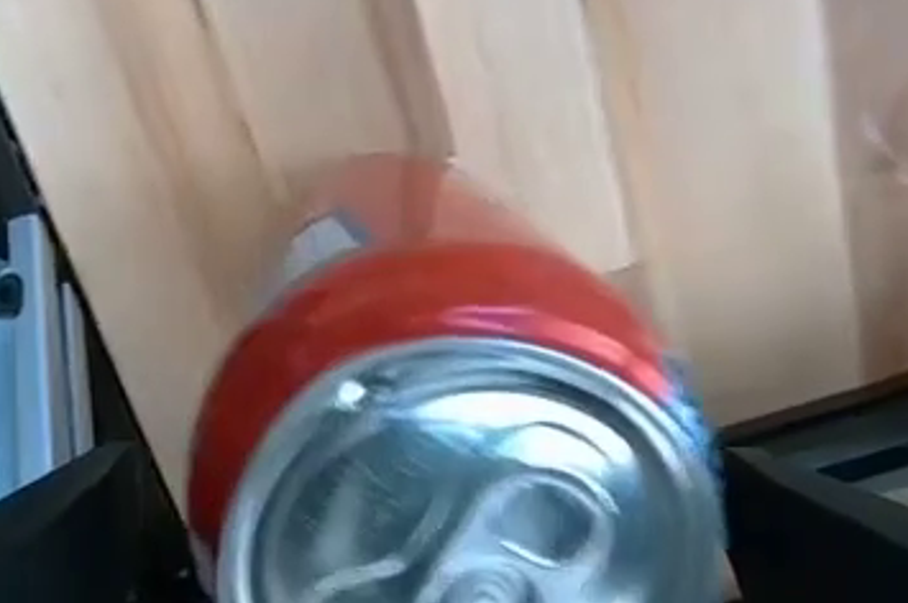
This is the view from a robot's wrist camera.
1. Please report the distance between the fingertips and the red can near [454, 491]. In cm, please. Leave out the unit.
2.4
